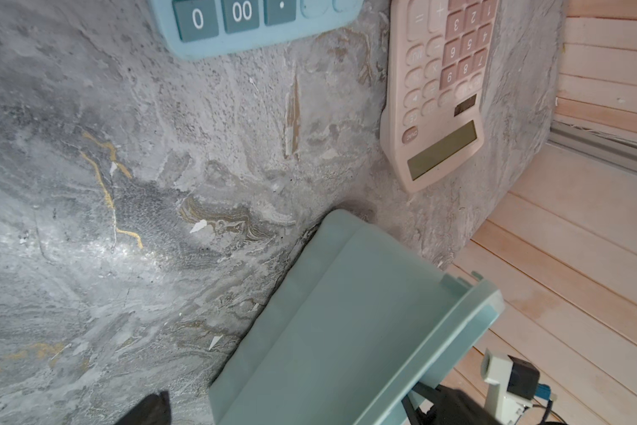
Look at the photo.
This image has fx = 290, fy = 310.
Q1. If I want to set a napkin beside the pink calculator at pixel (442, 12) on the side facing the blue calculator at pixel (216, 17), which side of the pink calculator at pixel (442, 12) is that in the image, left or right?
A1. left

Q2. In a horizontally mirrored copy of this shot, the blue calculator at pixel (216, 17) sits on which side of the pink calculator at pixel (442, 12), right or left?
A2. right

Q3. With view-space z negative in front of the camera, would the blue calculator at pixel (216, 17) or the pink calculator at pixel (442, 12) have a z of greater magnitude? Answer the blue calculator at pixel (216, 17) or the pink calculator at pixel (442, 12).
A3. the pink calculator

